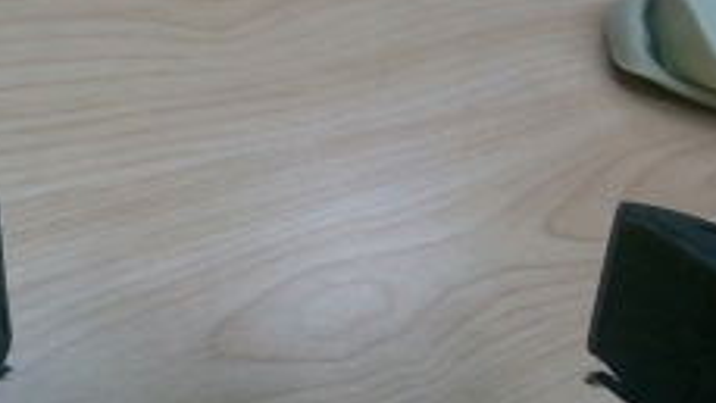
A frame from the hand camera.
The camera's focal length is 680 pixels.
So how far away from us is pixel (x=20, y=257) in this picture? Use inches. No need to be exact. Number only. 5
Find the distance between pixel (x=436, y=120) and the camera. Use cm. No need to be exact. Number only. 20
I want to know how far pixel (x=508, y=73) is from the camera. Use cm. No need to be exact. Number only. 23
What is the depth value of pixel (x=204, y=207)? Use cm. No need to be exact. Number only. 16
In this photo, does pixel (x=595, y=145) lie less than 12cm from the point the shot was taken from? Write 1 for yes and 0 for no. 0
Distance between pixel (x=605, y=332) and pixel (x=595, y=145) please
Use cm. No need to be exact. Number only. 13
